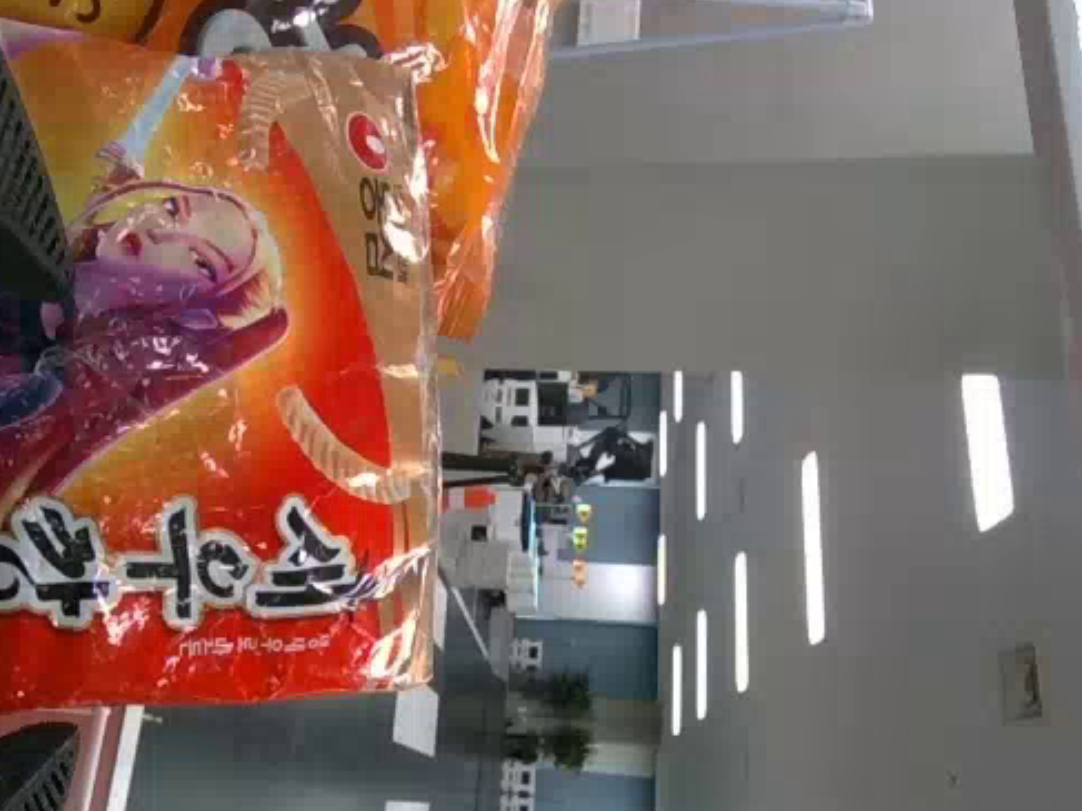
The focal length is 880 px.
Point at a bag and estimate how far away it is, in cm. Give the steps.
Position in the image: (152, 489)
Edges: (68, 36), (68, 705)
Size in pixels = 705 - 36 = 669 px
True size ≈ 14.7 cm
Distance from the camera = focal length * true size / size in pixels = 880 * 14.7 / 669 = 19.3 cm
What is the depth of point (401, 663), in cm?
22.3
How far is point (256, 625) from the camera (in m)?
0.205
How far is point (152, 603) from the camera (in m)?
0.197
